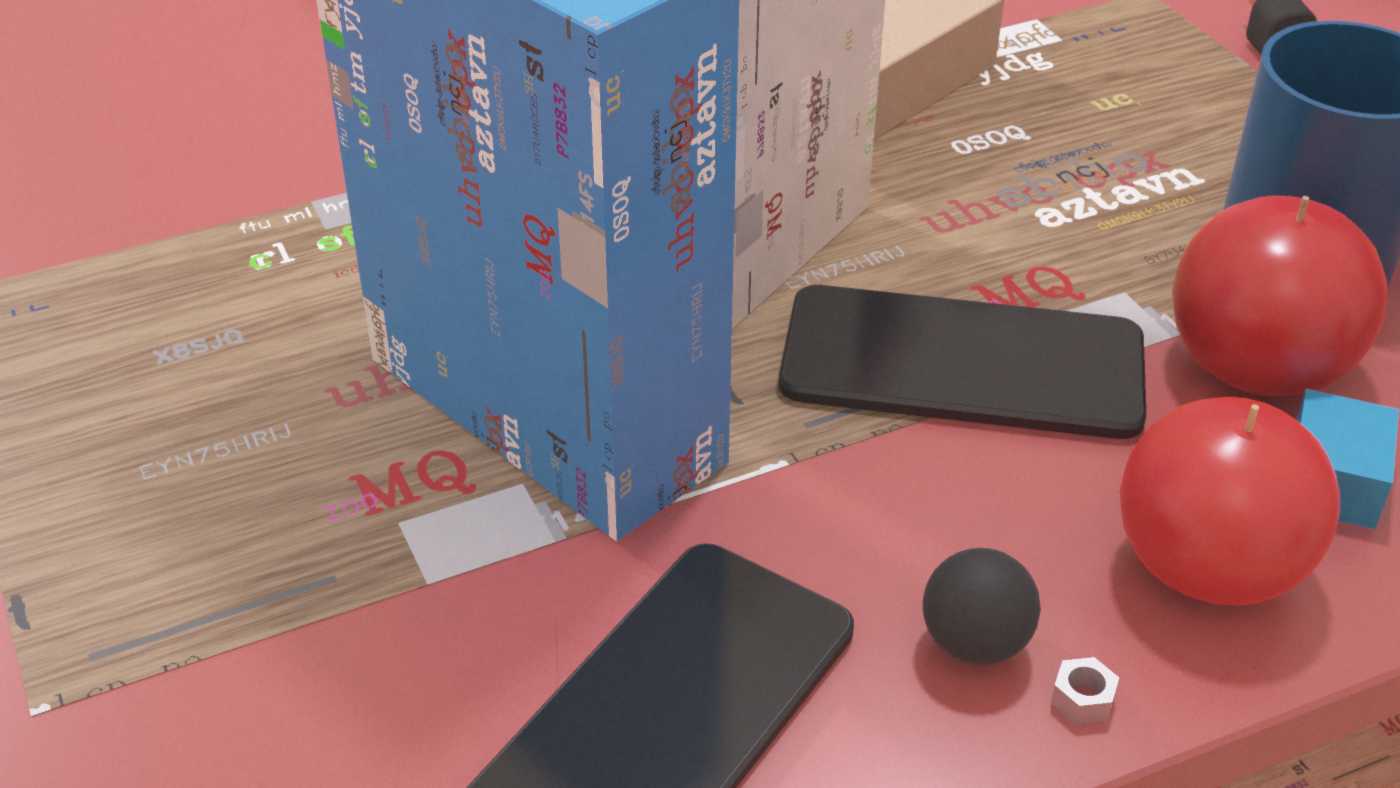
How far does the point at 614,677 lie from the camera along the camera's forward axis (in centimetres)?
58.6

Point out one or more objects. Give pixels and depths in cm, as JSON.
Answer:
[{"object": "nut", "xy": [1088, 678], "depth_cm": 59.1}, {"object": "phone", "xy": [966, 361], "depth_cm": 70.9}]

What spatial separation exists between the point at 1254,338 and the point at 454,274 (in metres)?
0.302

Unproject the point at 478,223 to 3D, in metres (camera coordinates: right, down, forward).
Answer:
(-0.077, -0.059, 0.603)

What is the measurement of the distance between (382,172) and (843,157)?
0.714ft

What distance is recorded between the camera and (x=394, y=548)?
640 mm

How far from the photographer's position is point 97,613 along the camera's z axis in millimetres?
616

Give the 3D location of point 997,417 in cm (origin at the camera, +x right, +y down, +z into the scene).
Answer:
(11.7, 0.9, 68.8)

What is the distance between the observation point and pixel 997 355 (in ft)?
2.334

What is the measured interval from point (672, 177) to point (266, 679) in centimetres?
22.0

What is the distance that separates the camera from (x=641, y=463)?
0.629m

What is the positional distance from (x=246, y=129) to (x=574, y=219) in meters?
0.350

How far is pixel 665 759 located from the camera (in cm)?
56.1

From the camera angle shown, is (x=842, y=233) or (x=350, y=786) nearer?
(x=350, y=786)

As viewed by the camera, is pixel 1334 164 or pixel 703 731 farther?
pixel 1334 164

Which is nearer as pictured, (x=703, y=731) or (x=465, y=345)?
(x=703, y=731)

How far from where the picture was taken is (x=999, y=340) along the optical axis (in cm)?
71.9

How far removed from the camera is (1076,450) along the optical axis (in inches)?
26.86
